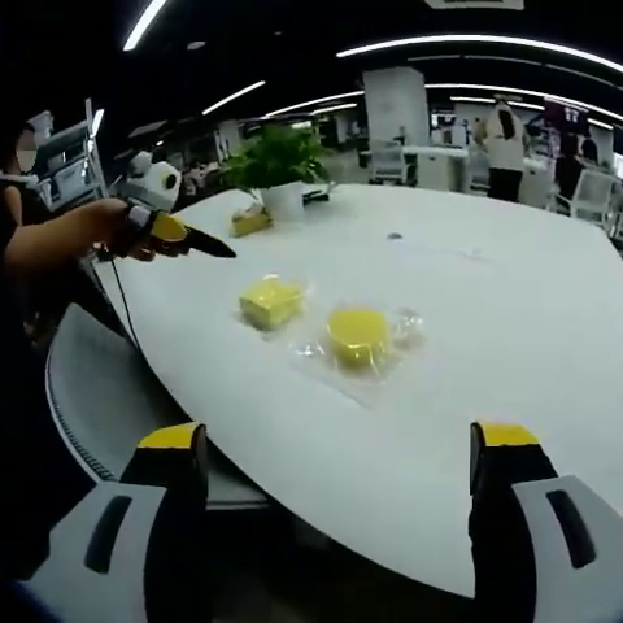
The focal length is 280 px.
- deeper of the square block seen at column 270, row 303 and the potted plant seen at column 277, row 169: potted plant
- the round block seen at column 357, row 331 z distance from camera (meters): 0.349
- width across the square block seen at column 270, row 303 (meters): 0.104
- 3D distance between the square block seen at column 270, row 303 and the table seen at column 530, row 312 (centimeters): 42.5
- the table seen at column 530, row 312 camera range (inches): 14.7
